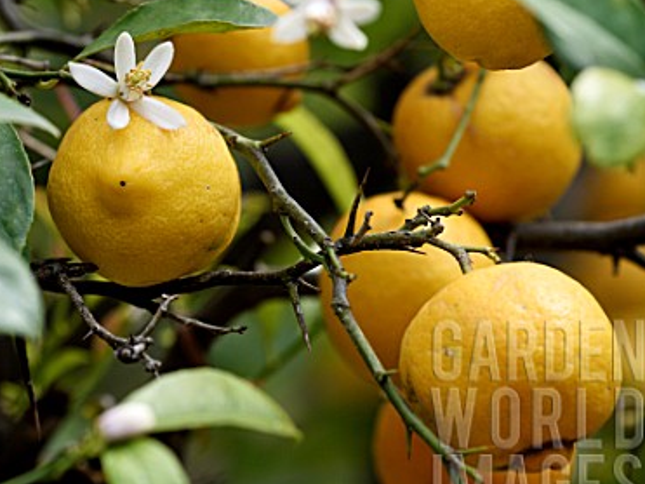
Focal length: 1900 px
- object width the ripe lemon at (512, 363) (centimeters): 7
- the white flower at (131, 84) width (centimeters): 4
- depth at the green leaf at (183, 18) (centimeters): 67
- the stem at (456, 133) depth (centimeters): 80
